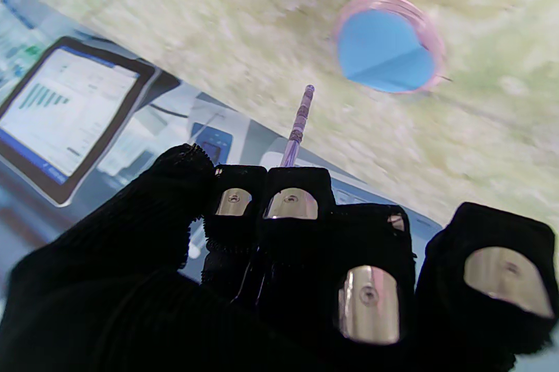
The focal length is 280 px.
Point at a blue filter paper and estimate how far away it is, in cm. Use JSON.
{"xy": [386, 62], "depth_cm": 22.3}
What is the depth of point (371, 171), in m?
0.421
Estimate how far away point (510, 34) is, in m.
0.158
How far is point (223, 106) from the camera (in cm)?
62.3
